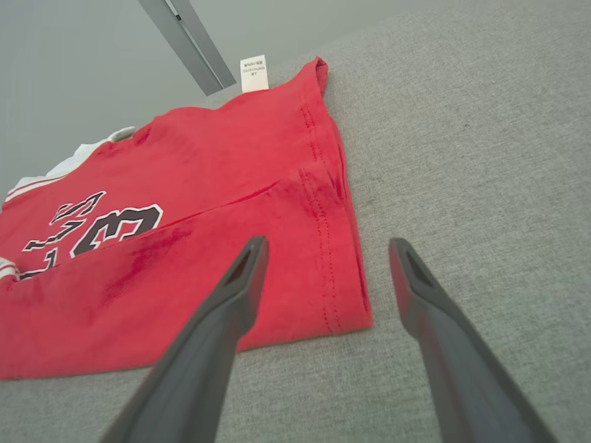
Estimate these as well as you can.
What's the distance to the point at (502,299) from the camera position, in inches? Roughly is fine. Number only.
5
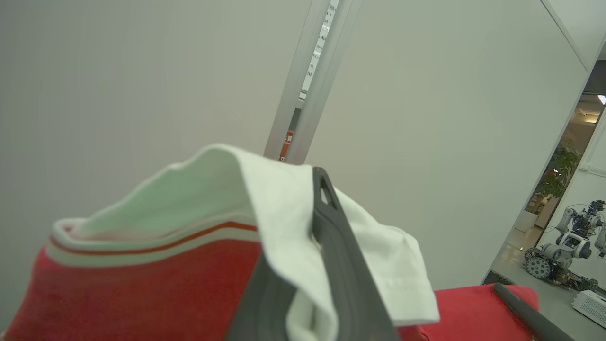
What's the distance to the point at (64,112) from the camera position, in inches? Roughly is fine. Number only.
12
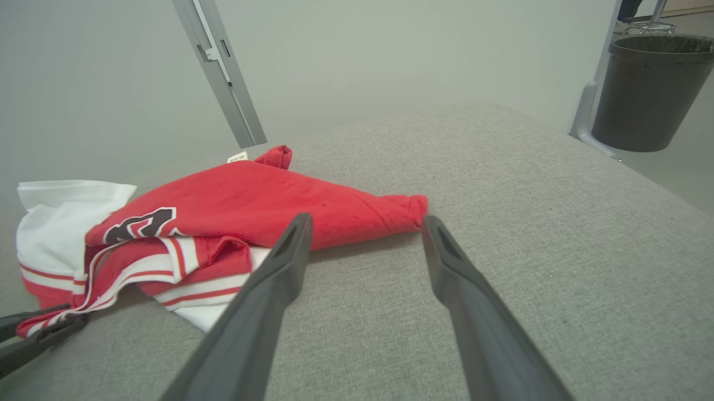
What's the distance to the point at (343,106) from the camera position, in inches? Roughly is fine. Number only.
28
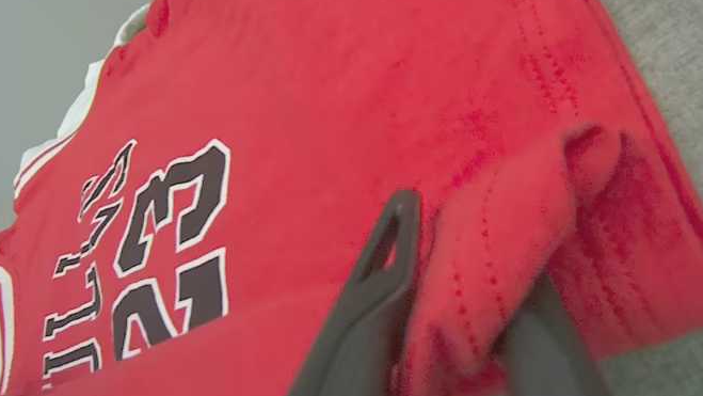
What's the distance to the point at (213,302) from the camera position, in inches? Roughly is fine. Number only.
7
